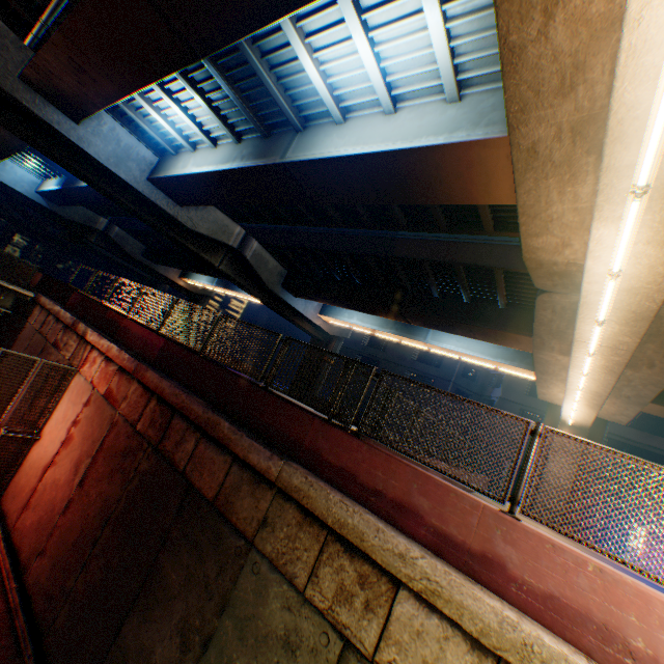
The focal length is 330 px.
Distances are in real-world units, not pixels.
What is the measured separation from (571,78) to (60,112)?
18.7m

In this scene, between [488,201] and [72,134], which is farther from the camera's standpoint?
[72,134]

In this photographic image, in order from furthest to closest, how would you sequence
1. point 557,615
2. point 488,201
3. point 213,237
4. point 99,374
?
point 213,237
point 99,374
point 488,201
point 557,615

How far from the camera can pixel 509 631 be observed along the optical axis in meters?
3.50

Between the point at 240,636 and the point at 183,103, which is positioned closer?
the point at 240,636

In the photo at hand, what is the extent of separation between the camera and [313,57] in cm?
870

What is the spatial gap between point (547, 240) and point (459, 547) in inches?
278

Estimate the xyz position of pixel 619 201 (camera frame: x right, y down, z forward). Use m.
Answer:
(4.74, -2.14, 5.47)

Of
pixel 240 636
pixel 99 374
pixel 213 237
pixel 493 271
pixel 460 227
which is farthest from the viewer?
pixel 213 237

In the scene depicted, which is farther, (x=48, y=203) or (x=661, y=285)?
(x=48, y=203)

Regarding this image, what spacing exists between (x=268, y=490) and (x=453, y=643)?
3330 millimetres

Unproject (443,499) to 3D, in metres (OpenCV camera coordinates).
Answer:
(1.55, 2.32, 4.60)

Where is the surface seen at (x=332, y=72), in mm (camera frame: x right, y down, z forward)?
(14, -7051, 9008)

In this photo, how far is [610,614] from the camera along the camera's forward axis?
11.3ft

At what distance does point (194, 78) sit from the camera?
11445 millimetres

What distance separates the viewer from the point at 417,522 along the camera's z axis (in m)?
4.66

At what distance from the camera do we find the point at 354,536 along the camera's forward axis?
465 centimetres

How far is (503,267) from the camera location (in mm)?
13844

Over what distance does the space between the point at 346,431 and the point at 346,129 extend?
8.76 m

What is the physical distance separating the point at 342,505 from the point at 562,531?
9.03ft

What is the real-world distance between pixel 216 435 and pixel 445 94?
9291mm

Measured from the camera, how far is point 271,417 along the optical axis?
21.9 ft

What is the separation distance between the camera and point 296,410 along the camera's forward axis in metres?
6.45
